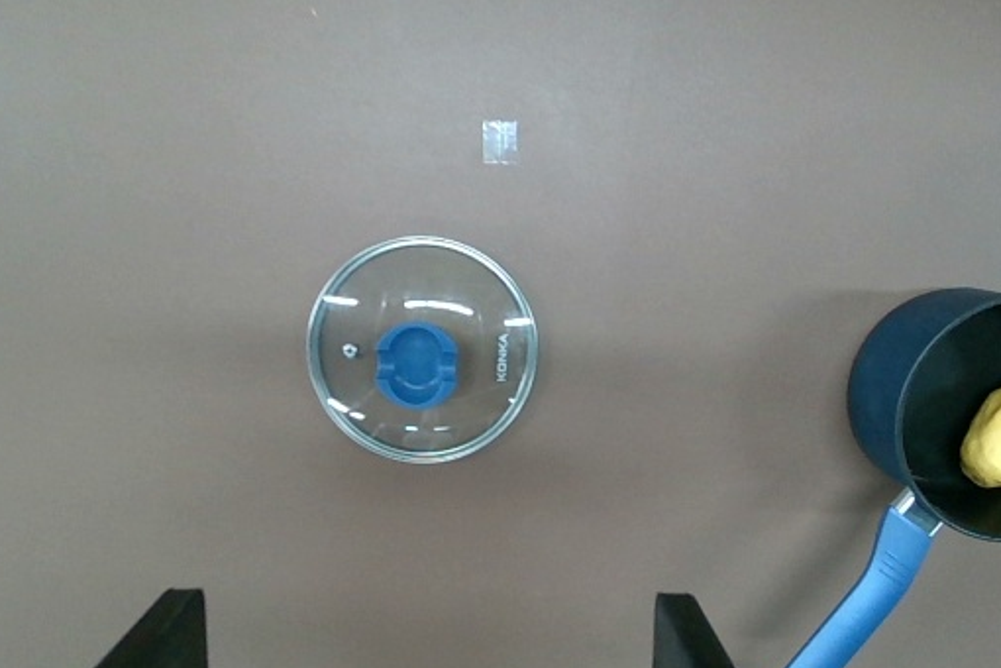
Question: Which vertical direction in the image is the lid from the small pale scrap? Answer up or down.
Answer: down

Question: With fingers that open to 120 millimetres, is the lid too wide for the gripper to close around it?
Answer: yep

